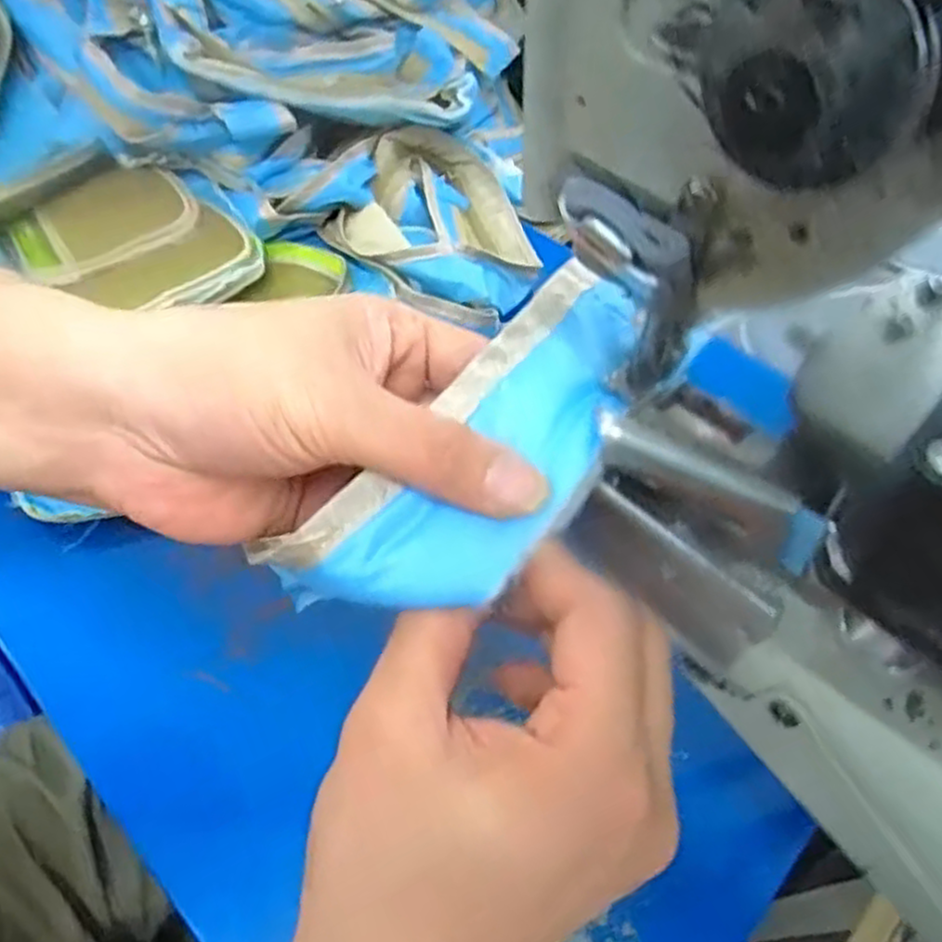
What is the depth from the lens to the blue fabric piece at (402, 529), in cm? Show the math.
Opposite edges: (303, 603), (633, 302)
True size parallel to the image plane ~ 13.2 cm
Size in the image = sqrt((633 - 303)**2 + (603 - 302)**2) = 447 px
Focal length ~ 740 px
Depth = focal length * true size / size in the image = 740 * 13.2 / 447 = 21.9 cm
